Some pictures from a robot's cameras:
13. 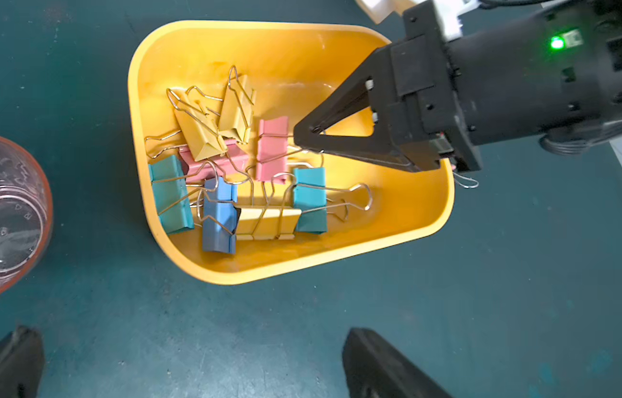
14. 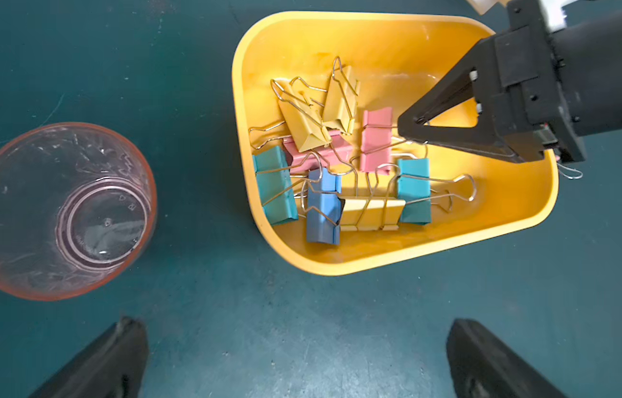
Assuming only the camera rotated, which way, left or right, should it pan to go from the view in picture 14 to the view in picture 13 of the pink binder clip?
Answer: right
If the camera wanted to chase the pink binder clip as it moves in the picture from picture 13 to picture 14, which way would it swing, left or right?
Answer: right
